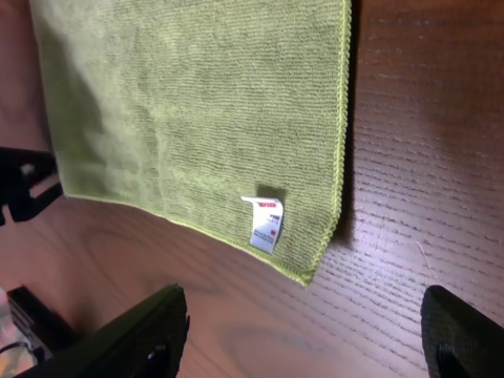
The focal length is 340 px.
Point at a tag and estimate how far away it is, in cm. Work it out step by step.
Pixel: (265, 223)
Edge pixels: (261, 249), (263, 197)
Size in the image = √((263 - 261)² + (249 - 197)²) = 52 px
Real size ≈ 3.2 cm
Depth = focal length × real size / size in the image = 340 × 3.2 / 52 = 20.9 cm
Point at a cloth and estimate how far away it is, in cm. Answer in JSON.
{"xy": [200, 105], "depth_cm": 21.0}
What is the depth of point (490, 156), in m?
0.13
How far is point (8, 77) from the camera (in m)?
0.36
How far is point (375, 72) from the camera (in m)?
0.15
